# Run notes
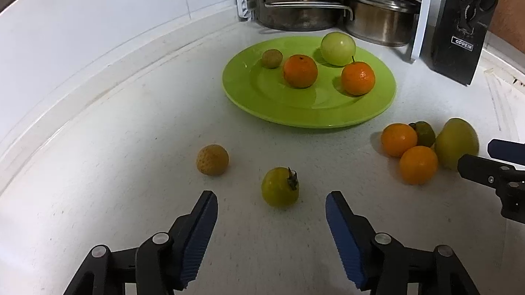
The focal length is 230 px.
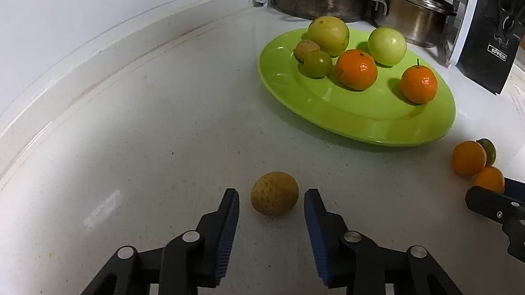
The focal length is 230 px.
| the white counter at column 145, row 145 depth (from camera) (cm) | 17.2 |
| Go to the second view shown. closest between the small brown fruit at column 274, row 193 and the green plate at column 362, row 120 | small brown fruit |
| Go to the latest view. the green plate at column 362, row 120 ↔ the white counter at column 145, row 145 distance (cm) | 18.2 |
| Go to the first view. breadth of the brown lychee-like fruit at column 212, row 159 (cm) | 2.8 |
